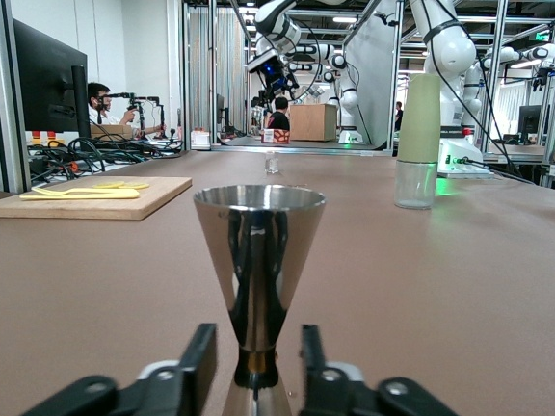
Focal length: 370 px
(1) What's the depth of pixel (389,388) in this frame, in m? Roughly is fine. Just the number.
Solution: 0.11
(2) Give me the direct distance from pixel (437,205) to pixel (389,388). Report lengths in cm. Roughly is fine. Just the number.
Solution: 66
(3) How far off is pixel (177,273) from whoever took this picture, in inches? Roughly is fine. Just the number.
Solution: 14
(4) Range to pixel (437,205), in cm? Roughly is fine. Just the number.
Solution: 70
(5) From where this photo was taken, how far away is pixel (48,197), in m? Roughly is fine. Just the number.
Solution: 0.59
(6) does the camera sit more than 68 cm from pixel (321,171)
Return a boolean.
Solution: True
